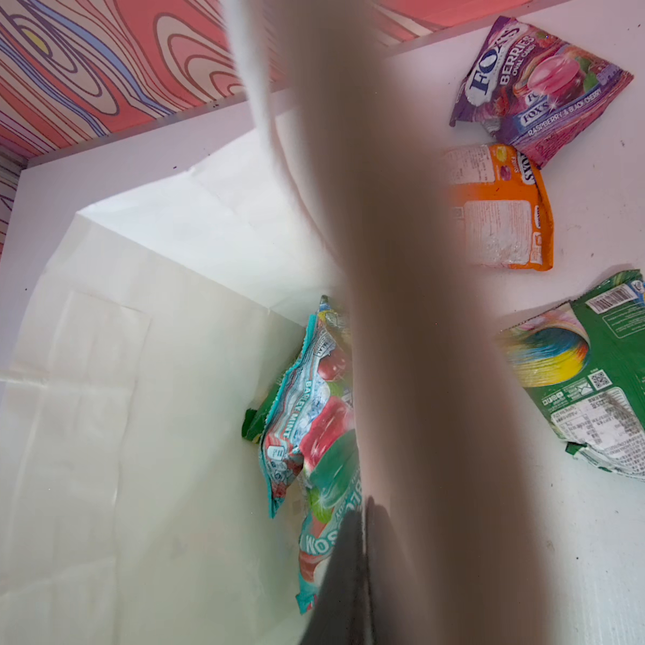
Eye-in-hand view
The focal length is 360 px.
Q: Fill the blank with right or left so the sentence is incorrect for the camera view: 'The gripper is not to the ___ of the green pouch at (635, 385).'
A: left
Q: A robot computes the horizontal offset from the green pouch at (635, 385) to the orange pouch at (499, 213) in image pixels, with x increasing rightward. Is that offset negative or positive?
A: negative
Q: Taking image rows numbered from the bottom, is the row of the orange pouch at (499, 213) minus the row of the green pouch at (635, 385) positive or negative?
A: positive
